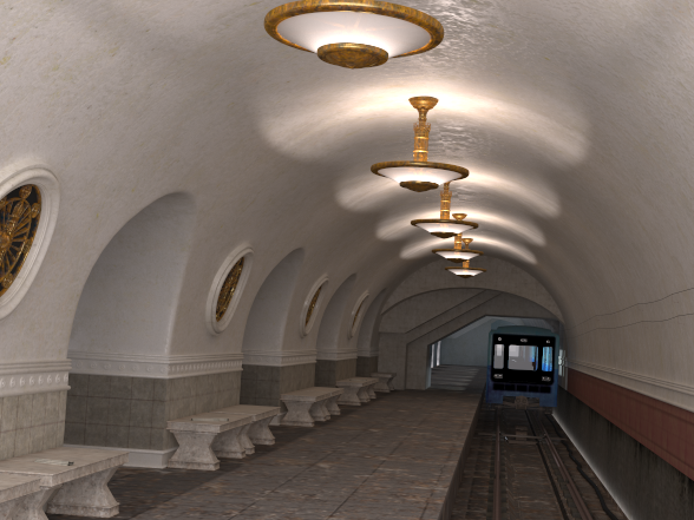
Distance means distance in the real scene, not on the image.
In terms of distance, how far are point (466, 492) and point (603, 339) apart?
397 cm

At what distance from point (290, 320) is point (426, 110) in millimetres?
7828

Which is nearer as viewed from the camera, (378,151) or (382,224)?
(378,151)

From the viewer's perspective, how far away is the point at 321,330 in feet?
77.0

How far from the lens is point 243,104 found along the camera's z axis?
932 cm

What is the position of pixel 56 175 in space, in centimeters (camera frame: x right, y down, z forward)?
(-205, -60, 748)

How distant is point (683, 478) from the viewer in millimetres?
11414

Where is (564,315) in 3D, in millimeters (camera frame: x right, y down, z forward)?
(5881, 1497, 28071)

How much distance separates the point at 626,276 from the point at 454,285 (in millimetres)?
15810

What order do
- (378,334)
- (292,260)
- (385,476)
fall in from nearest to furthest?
(385,476) → (292,260) → (378,334)

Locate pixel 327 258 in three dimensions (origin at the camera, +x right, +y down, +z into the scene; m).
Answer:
(-0.34, -0.02, 18.37)

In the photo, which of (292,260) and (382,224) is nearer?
(292,260)

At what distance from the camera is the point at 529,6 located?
7.10m

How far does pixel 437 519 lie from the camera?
9103 mm

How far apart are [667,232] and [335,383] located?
1420 centimetres

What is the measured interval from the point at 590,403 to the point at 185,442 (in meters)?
12.7

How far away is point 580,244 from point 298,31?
11322 mm

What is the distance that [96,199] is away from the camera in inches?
334

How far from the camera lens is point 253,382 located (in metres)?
17.5

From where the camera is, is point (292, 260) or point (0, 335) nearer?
point (0, 335)

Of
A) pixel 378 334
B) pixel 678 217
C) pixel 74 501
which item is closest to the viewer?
pixel 74 501

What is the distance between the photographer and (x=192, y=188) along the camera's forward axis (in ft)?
33.7

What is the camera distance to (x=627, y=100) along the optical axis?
7.85 m
